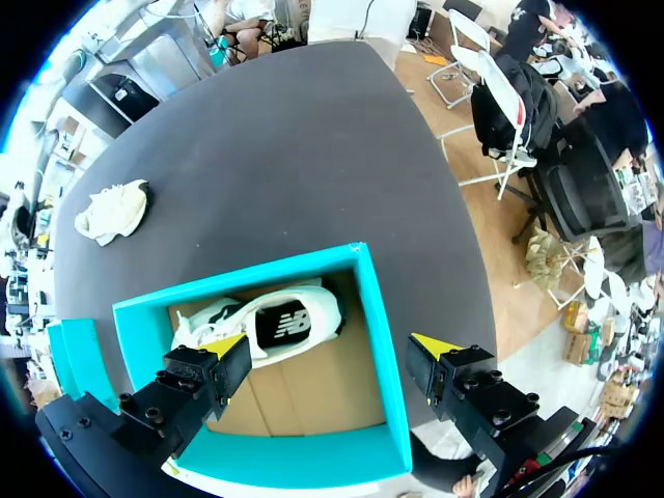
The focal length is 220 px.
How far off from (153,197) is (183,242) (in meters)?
0.170

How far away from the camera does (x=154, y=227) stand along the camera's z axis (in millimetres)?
363

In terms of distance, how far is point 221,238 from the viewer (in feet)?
1.154

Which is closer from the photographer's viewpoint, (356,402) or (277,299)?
(277,299)

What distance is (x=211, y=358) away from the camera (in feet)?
0.235

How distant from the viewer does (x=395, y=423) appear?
0.636 feet

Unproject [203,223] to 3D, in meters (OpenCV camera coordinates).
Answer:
(-0.234, -0.057, 0.357)

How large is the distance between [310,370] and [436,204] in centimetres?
34.7

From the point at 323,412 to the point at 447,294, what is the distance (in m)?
0.286

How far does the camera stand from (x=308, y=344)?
22.5cm

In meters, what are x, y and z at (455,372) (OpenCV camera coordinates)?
(0.046, 0.043, 0.062)

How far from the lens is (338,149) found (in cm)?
36.7

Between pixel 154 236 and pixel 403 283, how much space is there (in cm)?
50.2

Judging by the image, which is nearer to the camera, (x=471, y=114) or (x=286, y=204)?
(x=286, y=204)

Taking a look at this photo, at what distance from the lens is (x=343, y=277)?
0.329 metres

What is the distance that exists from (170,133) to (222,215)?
1.132 feet

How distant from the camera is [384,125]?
1.224 ft

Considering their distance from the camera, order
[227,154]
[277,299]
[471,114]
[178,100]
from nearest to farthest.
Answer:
1. [277,299]
2. [227,154]
3. [178,100]
4. [471,114]

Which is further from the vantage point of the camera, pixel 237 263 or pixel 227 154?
pixel 227 154

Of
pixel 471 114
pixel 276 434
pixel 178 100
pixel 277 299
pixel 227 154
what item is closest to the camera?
pixel 277 299

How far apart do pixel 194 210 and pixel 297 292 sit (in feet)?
0.947

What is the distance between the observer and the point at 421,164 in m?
0.358

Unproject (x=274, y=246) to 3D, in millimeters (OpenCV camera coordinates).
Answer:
(-89, -13, 345)
